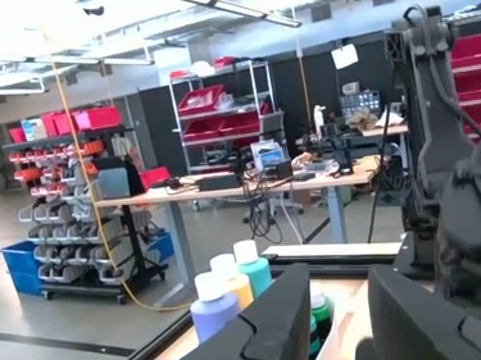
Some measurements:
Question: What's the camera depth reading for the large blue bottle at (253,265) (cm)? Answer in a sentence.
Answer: I'd estimate 50.9 cm.

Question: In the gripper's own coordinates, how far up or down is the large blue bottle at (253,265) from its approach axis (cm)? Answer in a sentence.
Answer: Shift 17.8 cm down.

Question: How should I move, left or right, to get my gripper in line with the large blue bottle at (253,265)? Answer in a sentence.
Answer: That's left.

